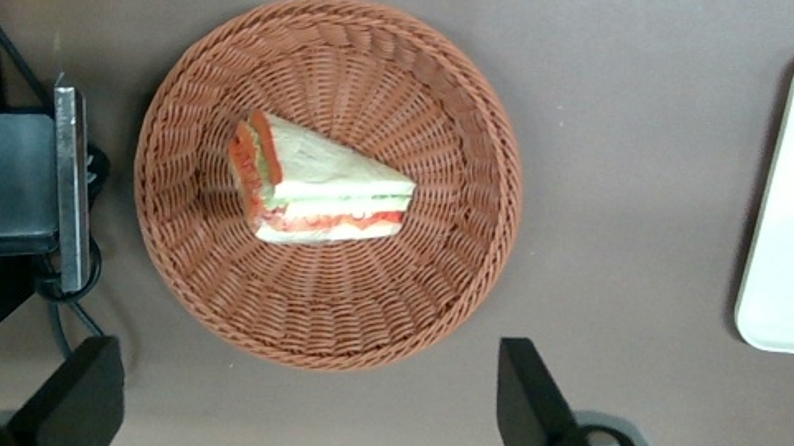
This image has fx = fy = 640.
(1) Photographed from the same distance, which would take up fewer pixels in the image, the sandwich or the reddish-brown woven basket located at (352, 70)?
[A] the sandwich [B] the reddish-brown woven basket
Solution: [A]
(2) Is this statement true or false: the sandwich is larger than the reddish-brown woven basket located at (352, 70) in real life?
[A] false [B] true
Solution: [A]
